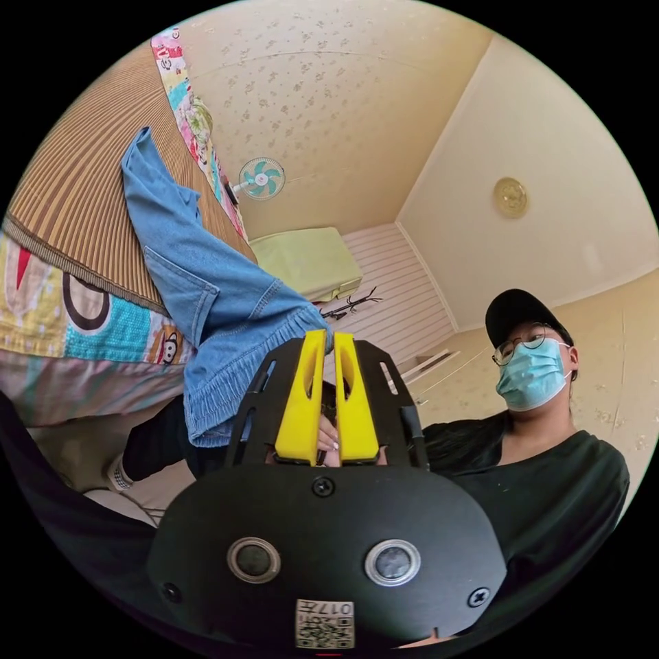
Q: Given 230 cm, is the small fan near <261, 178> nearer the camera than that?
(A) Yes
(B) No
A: A
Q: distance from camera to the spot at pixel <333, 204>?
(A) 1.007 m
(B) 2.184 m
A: B
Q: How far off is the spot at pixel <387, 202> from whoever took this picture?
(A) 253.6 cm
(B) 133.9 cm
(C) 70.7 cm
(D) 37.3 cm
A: A
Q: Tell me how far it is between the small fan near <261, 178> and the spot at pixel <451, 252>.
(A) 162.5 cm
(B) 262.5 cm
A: B
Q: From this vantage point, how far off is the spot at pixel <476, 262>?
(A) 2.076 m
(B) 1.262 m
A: A
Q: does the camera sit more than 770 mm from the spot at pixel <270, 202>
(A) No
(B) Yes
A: B
